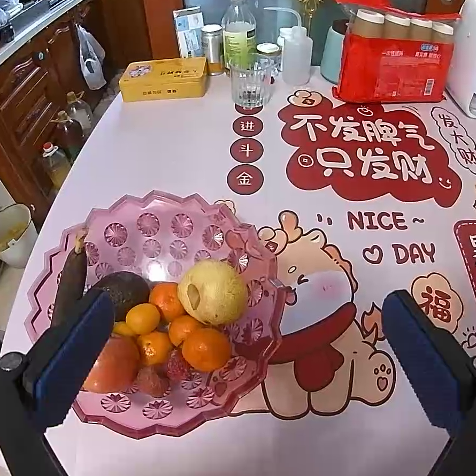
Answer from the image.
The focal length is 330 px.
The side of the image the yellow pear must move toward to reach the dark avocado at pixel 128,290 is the left.
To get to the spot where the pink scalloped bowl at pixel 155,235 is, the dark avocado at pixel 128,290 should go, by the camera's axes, 1.5 cm right, 5.5 cm up and 6.6 cm forward.
